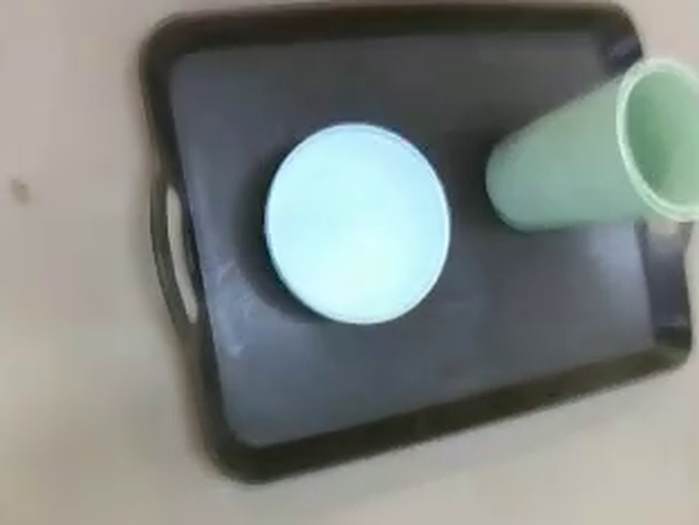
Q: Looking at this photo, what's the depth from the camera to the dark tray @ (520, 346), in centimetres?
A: 57.2 centimetres
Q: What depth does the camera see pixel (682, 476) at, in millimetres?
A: 632 millimetres
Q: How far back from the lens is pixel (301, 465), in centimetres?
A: 48.6 centimetres
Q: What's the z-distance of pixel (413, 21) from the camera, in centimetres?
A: 54.9 centimetres
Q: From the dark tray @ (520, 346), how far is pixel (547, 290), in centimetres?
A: 4.7 centimetres
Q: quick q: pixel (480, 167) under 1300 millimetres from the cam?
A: Yes
